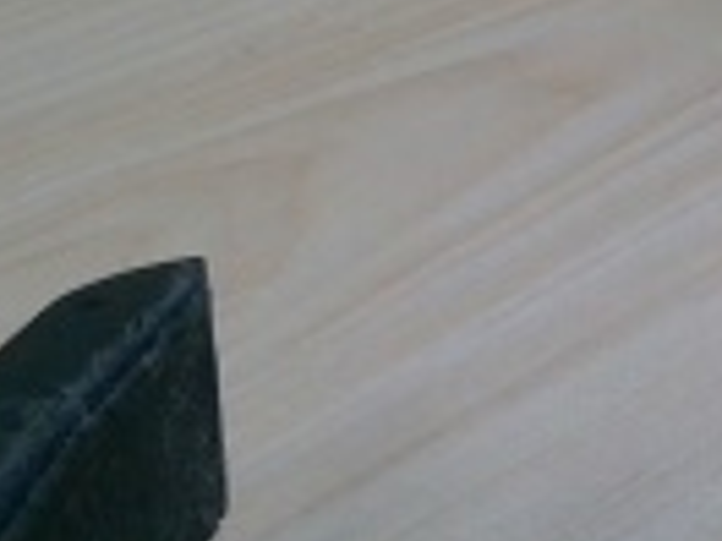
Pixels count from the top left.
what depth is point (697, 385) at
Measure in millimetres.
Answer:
Estimated at 176 millimetres.
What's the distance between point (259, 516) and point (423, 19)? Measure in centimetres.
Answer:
I get 11.1 centimetres.
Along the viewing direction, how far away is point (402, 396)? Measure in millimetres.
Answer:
Somewhere near 182 millimetres.
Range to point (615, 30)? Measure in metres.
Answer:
0.230 metres or so.
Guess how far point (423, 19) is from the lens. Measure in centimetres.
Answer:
That's 23.9 centimetres.
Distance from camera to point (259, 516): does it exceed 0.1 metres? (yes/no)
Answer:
yes
